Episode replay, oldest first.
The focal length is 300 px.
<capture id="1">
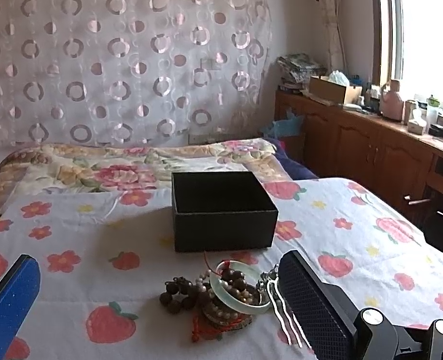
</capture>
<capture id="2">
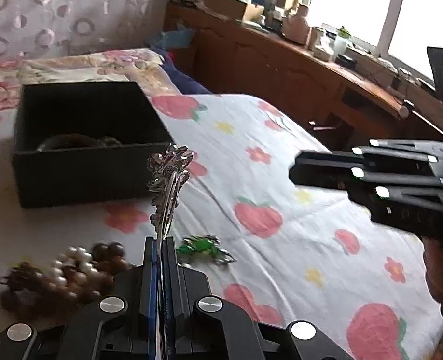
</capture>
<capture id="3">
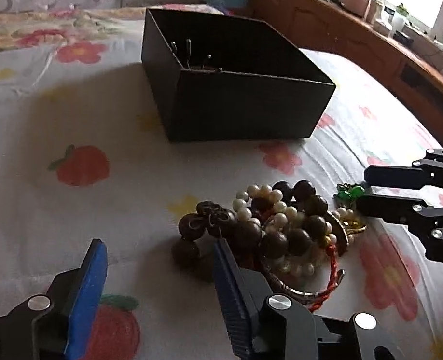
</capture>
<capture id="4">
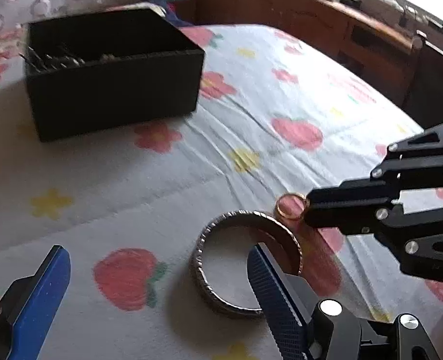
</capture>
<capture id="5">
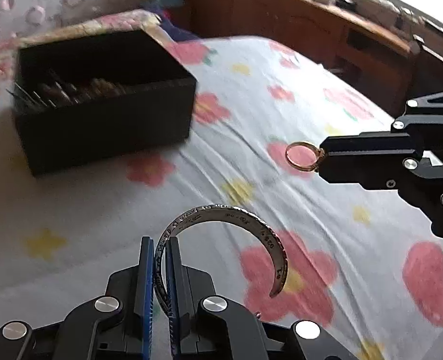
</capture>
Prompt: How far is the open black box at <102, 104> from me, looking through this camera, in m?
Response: 0.17

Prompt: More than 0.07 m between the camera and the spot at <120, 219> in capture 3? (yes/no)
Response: yes

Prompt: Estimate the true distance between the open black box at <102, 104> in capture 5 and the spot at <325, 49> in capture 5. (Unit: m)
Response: 1.34

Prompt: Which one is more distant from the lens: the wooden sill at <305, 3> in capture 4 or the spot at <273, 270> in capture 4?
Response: wooden sill at <305, 3> in capture 4

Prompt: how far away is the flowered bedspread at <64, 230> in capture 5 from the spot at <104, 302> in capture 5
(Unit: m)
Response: 0.10

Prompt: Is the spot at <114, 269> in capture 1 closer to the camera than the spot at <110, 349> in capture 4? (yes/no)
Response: no

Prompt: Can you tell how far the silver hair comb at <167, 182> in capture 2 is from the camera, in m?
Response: 0.13

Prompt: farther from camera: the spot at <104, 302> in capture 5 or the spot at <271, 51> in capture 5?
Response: spot at <271, 51> in capture 5

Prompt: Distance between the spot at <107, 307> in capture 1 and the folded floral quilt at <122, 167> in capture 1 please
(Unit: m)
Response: 1.08

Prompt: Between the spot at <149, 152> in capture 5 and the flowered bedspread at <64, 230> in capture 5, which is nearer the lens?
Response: flowered bedspread at <64, 230> in capture 5

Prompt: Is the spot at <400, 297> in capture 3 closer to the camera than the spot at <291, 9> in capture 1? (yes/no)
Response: yes

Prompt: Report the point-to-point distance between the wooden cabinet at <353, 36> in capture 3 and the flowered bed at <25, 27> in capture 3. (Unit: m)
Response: 1.48

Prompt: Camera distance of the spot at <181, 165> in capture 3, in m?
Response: 0.19

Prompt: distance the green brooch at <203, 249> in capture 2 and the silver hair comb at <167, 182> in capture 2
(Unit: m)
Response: 0.11

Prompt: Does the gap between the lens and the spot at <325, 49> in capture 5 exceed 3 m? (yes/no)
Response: no

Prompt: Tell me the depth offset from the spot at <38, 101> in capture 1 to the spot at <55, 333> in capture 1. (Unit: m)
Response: -1.58

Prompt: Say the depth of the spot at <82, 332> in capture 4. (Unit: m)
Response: 0.11

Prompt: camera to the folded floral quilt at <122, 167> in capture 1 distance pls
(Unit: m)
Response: 1.27

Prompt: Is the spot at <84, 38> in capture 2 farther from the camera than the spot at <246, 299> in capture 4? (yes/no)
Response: yes

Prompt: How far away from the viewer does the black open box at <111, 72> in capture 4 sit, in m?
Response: 0.17

